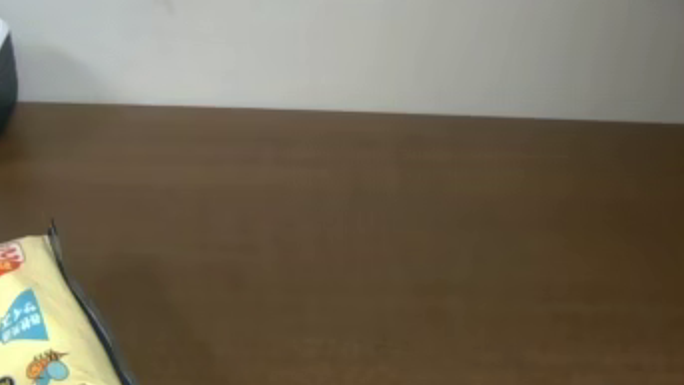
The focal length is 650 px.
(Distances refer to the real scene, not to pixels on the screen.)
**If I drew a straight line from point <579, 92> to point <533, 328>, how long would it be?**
It comes to 34.3 cm.

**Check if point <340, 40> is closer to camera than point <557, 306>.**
no

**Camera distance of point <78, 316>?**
I'd say 28.4 cm.

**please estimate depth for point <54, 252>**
Roughly 32.4 cm.

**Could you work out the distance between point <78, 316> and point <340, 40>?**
I get 38.9 cm.

